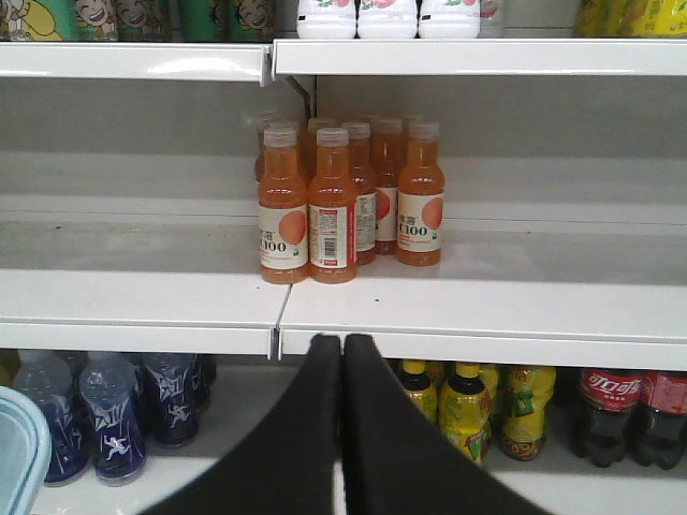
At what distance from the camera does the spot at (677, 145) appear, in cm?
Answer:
about 82.0 centimetres
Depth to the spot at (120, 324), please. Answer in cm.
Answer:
about 60.1 centimetres
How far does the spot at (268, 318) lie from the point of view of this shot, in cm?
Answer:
about 61.2 centimetres
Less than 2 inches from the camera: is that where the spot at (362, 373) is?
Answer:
no
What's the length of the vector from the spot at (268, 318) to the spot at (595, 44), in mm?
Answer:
about 425 millimetres
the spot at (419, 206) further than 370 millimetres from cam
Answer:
yes
